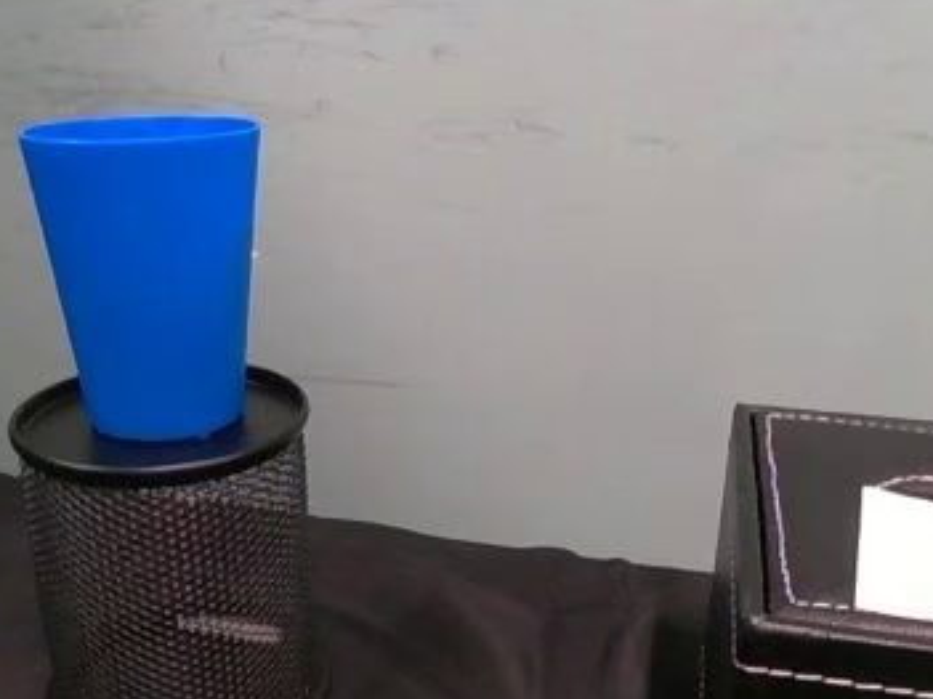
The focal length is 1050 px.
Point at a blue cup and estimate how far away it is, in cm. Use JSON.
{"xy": [144, 198], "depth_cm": 25.3}
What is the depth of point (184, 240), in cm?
26.0
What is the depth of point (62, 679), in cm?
30.5
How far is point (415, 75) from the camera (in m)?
0.662
